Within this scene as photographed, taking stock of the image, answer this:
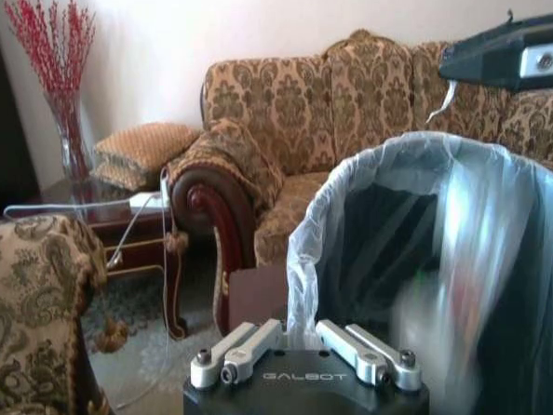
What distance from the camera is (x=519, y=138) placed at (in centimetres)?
184.8

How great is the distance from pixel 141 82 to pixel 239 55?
2.161 feet

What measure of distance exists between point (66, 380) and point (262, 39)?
5.959 feet

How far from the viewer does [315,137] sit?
1.85 metres

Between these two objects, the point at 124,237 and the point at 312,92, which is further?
the point at 312,92

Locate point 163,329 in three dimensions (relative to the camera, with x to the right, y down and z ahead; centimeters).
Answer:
(-53.8, 43.6, 142.8)

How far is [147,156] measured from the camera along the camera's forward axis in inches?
59.95

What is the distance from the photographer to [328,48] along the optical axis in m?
2.04

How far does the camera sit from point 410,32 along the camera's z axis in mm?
2174

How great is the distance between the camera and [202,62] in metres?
2.02

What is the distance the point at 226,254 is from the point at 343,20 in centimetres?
153.8

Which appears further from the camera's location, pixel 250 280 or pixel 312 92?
pixel 312 92

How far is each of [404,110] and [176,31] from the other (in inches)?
59.38

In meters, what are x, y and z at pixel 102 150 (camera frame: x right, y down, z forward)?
(-0.919, -0.227, 1.605)

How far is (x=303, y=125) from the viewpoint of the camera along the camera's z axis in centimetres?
183.1

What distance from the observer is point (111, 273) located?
1.33 meters

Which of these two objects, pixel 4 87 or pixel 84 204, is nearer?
pixel 84 204
